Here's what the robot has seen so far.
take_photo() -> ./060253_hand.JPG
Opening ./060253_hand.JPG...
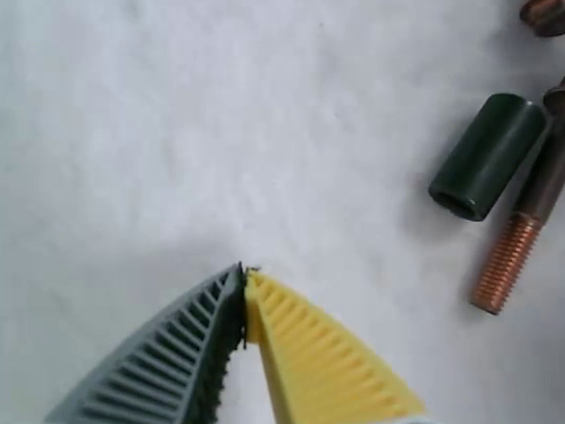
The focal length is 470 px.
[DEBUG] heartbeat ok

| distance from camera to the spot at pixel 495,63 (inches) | 6 |
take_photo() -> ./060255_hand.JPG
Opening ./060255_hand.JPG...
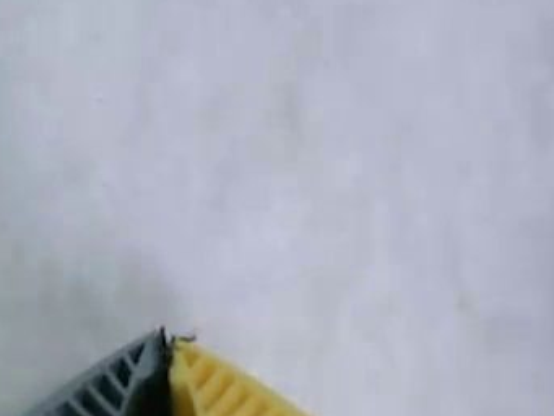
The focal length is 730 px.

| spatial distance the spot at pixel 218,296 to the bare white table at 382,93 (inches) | 2 |
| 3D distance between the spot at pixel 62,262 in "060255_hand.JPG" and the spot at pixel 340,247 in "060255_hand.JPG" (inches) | 2 |
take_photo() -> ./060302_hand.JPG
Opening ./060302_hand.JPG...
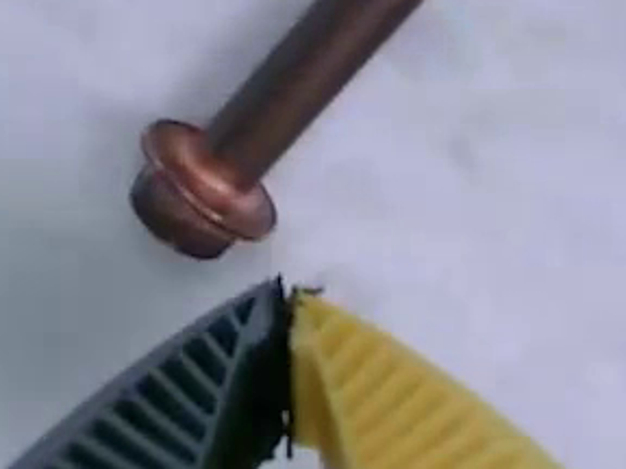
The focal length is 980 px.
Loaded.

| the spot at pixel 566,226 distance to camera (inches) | 6 |
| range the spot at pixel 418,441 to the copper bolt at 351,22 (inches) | 2 |
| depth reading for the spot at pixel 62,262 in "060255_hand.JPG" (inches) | 6 |
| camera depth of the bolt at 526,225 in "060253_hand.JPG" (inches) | 5 |
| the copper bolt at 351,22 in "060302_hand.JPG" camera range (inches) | 5 |
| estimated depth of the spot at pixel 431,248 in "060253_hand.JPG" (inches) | 5 |
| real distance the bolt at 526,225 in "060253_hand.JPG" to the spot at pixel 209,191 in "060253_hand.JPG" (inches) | 4 |
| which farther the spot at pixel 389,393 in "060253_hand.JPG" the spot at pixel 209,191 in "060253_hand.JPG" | spot at pixel 209,191 in "060253_hand.JPG" |
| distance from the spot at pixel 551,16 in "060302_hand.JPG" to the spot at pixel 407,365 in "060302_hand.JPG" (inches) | 2 |
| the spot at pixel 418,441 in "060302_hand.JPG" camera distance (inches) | 4 |
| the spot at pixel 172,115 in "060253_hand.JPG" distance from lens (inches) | 6 |
